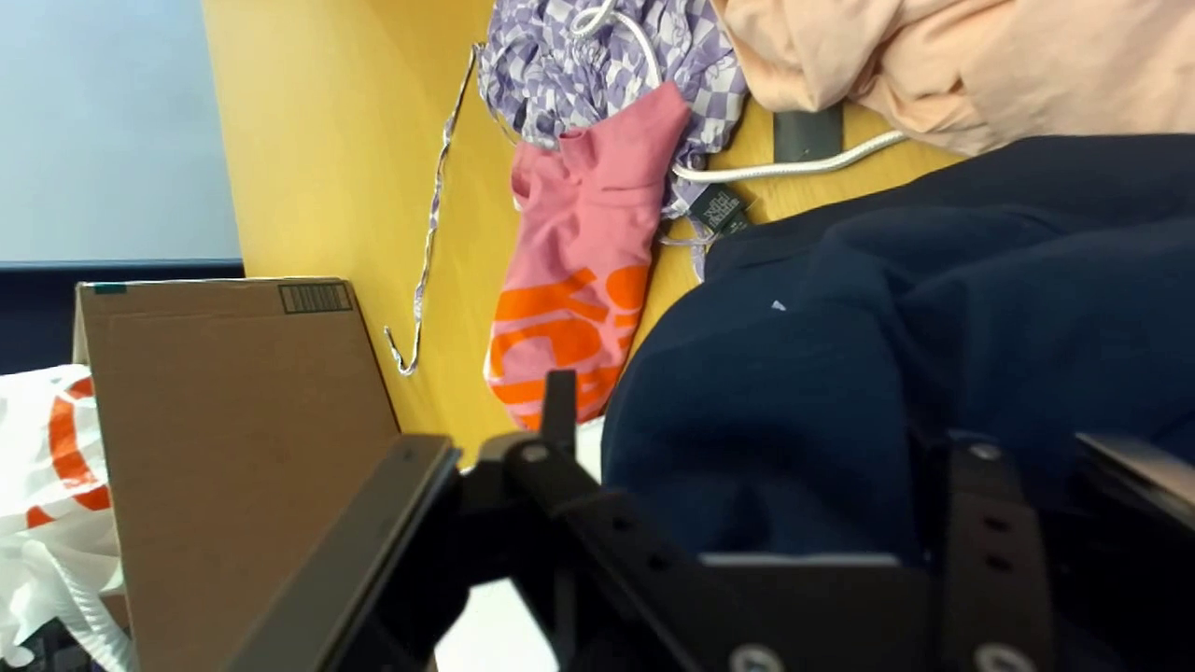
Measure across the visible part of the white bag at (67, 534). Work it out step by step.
Physical size ≈ 23.9 cm
Opposite edges: (67, 366), (67, 628)
Apparent size = 628 - 366 = 262 px
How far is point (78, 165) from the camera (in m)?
2.218
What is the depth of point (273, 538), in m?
0.610
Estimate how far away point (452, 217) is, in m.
0.629
